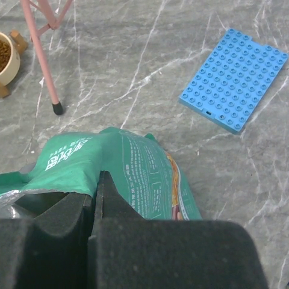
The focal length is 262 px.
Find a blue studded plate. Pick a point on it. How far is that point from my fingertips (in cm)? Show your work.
Where the fingertips would meet: at (98, 176), depth: about 14.9 cm
Blue studded plate: at (234, 80), depth: about 50.3 cm
Forward = object depth - fingertip depth = 50.3 - 14.9 = 35.4 cm
Right of the fingertips: about 24.9 cm
Down from the fingertips: about -14.0 cm
Straight-line distance = sqrt(forward^2 + right^2 + down^2) = sqrt(35.4^2 + 24.9^2 + (-14.0)^2) = 45.5 cm
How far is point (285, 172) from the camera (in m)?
0.46
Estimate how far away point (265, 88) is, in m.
0.49
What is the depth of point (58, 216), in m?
0.08
